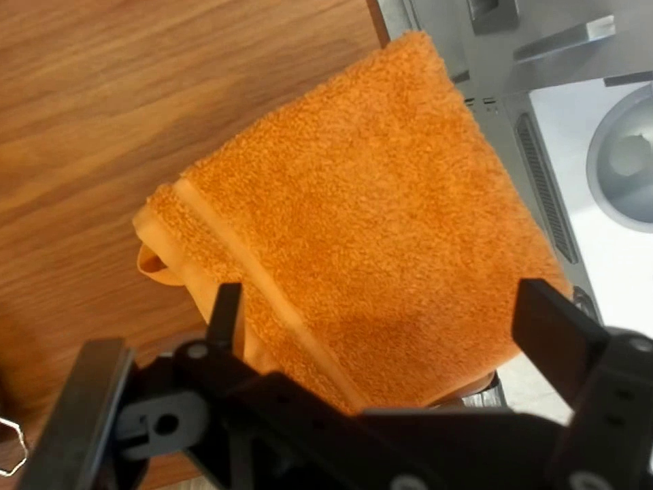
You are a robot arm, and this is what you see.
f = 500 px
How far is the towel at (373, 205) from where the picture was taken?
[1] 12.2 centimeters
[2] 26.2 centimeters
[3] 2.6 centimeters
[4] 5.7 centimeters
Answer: [2] 26.2 centimeters
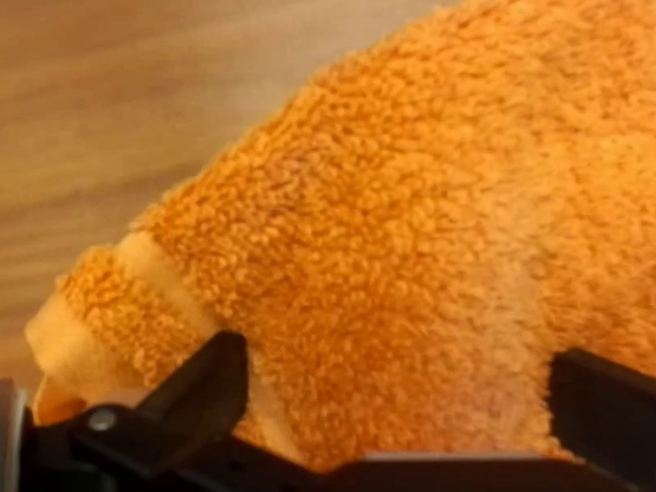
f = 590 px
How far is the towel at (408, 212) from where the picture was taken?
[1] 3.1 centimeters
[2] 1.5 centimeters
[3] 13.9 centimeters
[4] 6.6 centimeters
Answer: [3] 13.9 centimeters
